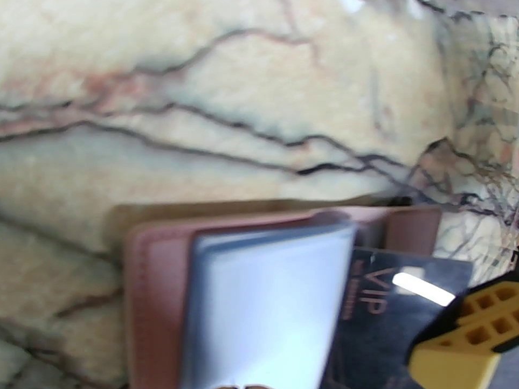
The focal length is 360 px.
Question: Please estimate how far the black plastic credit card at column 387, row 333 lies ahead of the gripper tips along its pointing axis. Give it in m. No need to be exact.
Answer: 0.03 metres

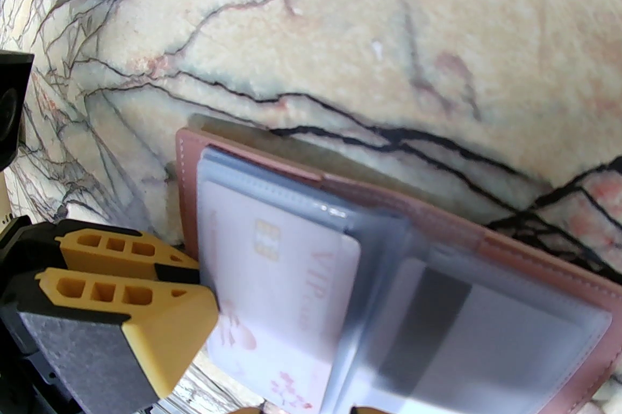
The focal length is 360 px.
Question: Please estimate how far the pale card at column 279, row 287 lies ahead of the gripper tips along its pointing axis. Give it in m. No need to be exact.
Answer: 0.03 metres

